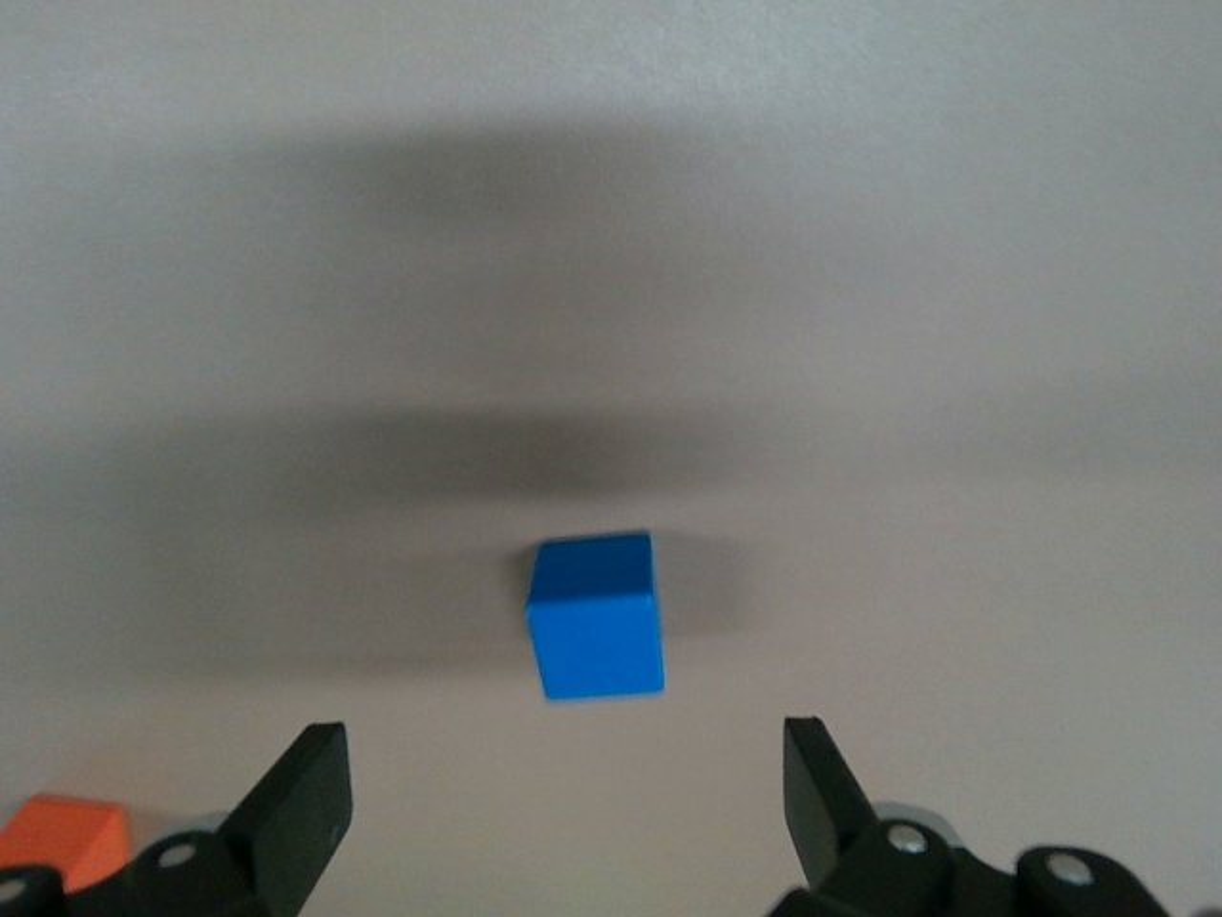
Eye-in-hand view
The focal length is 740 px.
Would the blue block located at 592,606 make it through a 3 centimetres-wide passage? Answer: No
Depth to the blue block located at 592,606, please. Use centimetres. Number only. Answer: 28
